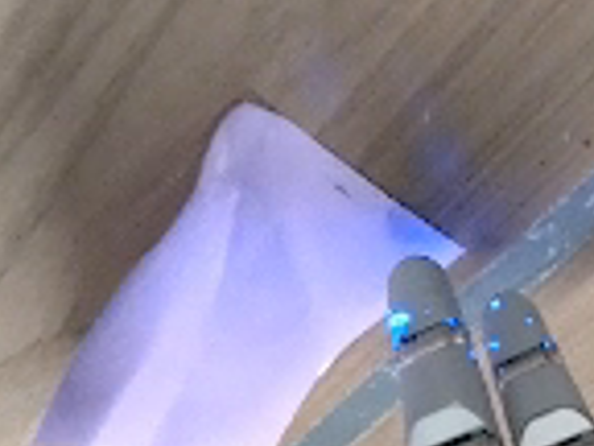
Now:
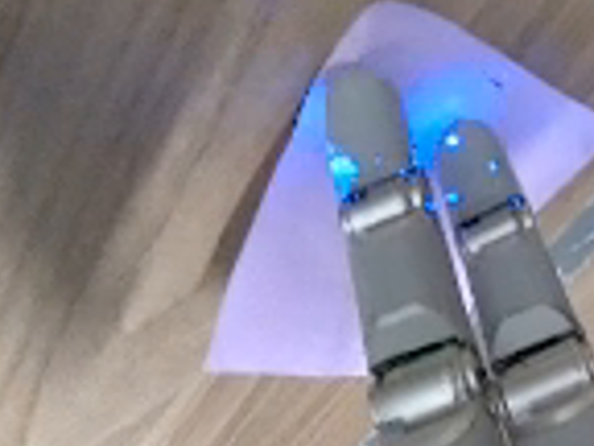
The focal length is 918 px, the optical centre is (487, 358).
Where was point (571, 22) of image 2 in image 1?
[413, 147]
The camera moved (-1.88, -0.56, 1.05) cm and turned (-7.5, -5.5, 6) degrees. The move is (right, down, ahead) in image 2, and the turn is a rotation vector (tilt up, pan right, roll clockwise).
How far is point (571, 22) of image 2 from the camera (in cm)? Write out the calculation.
Match in image 1: (413, 147)
Lens distortion: small, but non-square pixels can throw off triangulation
Depth ≈ 17.5 cm
